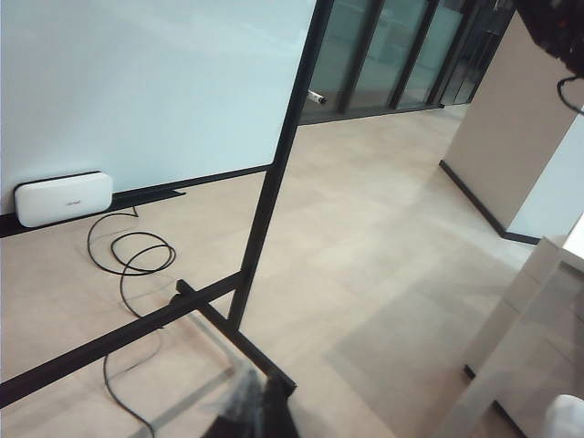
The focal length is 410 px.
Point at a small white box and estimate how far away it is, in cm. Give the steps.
Pixel: (53, 200)
Edges: (60, 177), (68, 218)
Size in pixels = sqrt((68 - 60)^2 + (218 - 177)^2) = 42 px
Real size ≈ 6.0 cm
Depth = focal length * real size / size in pixels = 410 * 6.0 / 42 = 58.6 cm
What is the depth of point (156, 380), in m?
1.178
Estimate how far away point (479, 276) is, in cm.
217.4
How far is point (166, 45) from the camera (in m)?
0.612
